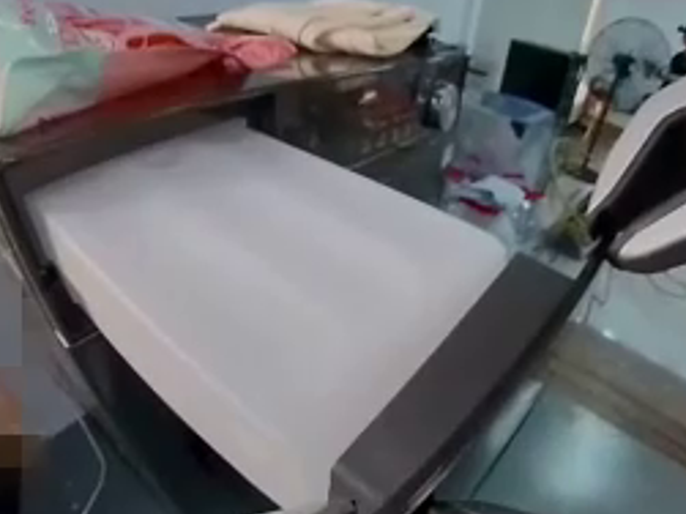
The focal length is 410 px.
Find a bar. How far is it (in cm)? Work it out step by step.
Pixel: (452, 384)
Endpoints: (424, 361), (489, 416)
Span in the image = √((489 − 424)² + (416 − 361)²) = 85 px
True span ≈ 3.0 cm
Distance = focal length × true span / span in the image = 410 × 3.0 / 85 = 14.5 cm
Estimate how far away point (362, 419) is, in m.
0.136
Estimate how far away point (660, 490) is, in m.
1.176
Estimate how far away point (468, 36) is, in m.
1.860
